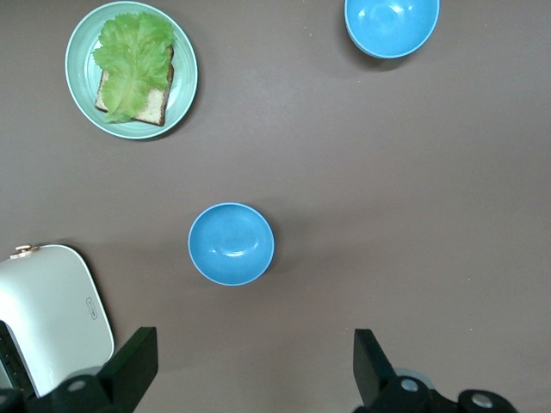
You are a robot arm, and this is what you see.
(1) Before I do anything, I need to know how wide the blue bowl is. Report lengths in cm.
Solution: 13.6 centimeters
